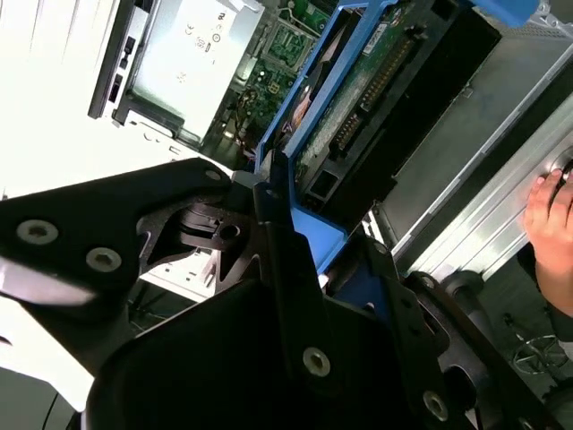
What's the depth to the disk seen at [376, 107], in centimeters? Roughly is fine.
Close to 12 centimeters.
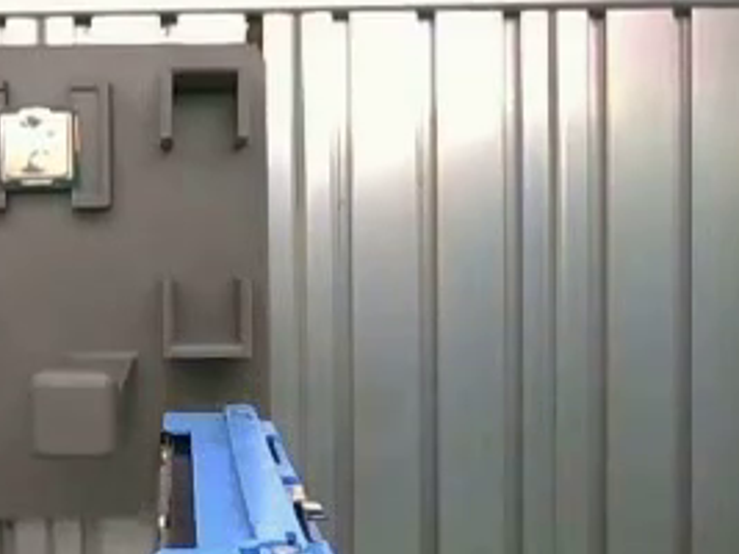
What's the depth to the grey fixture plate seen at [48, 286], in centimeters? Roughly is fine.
Close to 49 centimeters.
